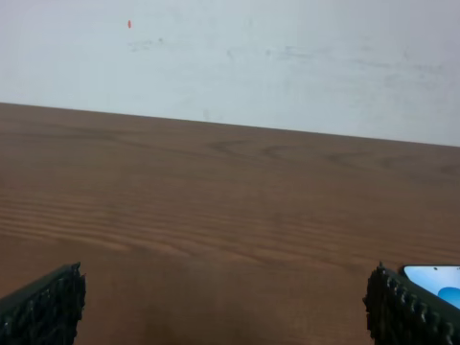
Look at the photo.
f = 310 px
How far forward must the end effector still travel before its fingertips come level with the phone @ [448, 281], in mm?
157 mm along the approach axis.

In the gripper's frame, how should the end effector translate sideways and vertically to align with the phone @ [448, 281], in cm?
It's 21.8 cm to the right and 15.8 cm down in the gripper's frame.

